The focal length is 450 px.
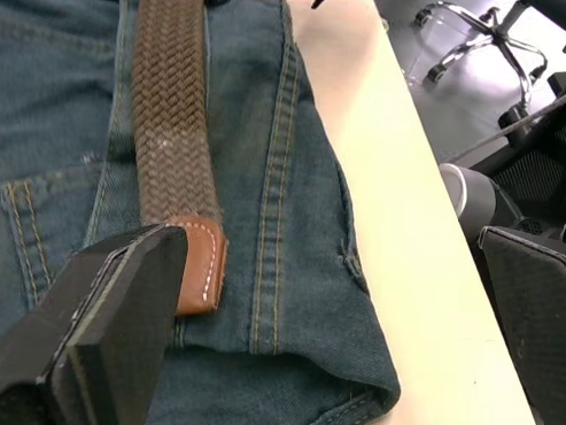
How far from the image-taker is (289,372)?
18.3cm

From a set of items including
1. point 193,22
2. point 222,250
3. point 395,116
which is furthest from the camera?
point 395,116

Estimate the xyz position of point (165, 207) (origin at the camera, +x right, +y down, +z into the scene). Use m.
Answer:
(-0.049, -0.002, 0.191)

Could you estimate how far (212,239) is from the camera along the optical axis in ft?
0.613

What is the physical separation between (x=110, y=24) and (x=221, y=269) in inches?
7.12

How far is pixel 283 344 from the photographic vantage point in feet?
0.591

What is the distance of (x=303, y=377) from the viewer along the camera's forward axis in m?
0.183

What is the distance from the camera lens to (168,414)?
0.170m

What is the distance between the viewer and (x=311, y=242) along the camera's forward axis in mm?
218

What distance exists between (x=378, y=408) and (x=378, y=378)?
16mm

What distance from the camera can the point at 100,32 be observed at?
27.0 cm

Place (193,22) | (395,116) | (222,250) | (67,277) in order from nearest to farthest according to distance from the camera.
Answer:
(67,277), (222,250), (193,22), (395,116)

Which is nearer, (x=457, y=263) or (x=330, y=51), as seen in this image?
(x=457, y=263)

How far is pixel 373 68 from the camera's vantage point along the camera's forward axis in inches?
13.27

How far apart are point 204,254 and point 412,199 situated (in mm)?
142

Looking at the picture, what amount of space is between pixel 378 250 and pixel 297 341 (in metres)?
0.084

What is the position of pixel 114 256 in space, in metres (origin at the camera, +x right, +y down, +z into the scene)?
(-0.028, 0.007, 0.076)

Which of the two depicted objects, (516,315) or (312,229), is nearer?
(516,315)

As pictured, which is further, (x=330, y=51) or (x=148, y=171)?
(x=330, y=51)

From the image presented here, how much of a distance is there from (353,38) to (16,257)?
27.6 centimetres

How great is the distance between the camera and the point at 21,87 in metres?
0.237

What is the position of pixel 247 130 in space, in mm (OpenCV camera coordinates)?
(-19, -43, 242)

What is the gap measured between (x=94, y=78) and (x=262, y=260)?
0.138 meters
